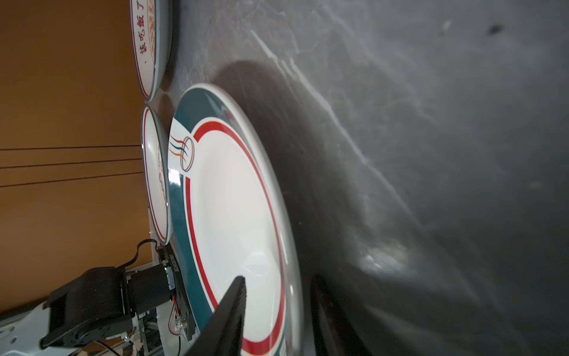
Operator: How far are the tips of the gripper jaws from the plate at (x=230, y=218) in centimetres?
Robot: 7.0 cm from the fingertips.
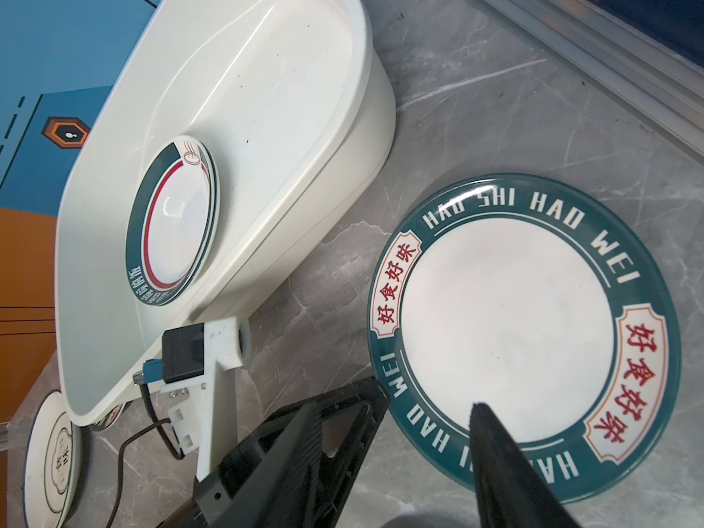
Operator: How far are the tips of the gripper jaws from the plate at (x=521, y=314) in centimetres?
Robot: 13.5 cm from the fingertips.
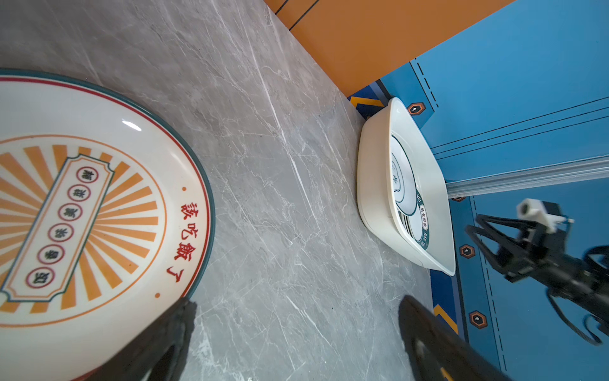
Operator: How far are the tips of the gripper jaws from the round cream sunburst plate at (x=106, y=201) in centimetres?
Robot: 18.1 cm from the fingertips.
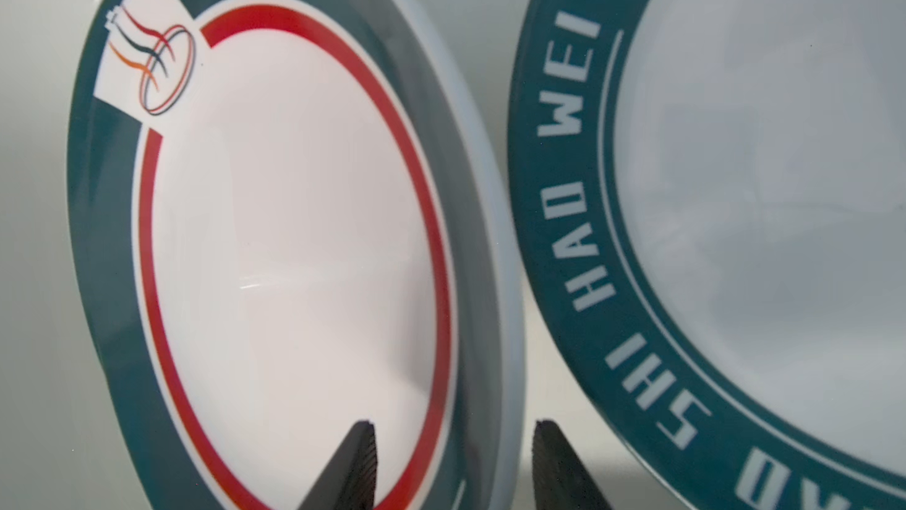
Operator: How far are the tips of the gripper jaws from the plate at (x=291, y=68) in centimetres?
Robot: 10.9 cm from the fingertips.
